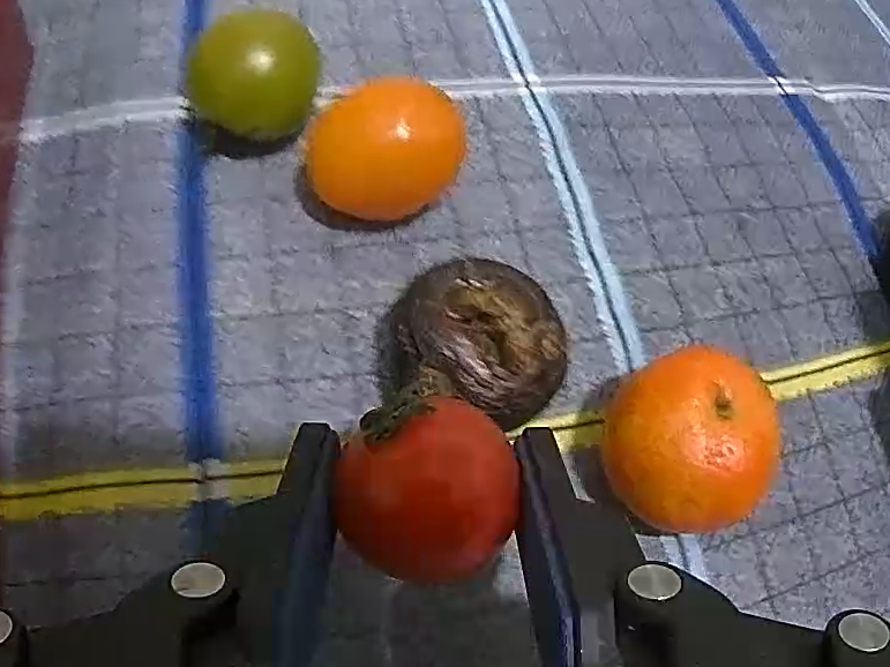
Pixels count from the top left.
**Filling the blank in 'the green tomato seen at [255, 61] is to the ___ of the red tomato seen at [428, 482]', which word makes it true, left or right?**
left

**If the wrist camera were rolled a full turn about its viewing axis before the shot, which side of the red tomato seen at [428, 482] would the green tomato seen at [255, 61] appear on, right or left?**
left

